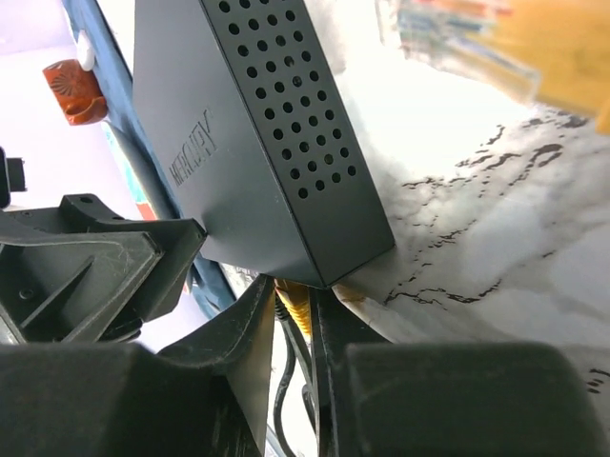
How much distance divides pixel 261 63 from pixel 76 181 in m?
0.66

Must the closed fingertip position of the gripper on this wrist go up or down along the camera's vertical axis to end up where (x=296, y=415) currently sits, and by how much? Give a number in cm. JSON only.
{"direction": "down", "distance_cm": 14.7}

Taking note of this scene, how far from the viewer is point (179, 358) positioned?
6.9cm

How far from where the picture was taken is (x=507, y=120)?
0.06 m

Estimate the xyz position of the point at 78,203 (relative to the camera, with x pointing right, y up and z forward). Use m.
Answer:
(-0.144, 0.017, 0.234)

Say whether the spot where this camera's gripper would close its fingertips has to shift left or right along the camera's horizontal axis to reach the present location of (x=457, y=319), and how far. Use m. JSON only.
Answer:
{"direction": "right", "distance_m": 0.044}

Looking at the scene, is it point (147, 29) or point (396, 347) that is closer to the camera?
point (396, 347)

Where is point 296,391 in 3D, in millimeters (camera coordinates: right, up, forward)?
(-8, -129, 298)

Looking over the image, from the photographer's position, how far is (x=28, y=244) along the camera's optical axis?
0.574 ft

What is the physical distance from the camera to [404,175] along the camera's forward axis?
87mm

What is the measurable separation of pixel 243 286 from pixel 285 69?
22.5cm

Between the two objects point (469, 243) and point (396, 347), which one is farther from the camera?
point (469, 243)

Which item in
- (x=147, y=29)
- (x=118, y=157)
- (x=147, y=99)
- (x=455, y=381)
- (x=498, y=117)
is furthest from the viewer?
(x=118, y=157)

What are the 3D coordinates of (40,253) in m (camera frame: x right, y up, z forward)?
(-0.132, -0.011, 0.182)

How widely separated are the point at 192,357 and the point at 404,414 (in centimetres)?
4.9

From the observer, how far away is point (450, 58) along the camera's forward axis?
0.213ft

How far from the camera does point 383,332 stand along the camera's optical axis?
5.11 inches

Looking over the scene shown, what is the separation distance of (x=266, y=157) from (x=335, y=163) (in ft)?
0.06

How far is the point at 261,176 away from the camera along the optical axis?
98 millimetres

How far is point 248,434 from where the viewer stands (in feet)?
0.24

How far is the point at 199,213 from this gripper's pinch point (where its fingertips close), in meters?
0.06

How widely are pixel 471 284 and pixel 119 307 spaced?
0.15m

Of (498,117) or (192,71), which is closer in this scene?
(498,117)

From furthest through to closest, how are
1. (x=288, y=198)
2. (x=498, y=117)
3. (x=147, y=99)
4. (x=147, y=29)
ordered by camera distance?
(x=147, y=99)
(x=147, y=29)
(x=288, y=198)
(x=498, y=117)

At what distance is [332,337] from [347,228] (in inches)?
1.13

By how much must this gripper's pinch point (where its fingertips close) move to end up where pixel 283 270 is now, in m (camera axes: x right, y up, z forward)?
(-0.001, 0.007, -0.034)

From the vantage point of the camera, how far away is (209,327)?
90 mm
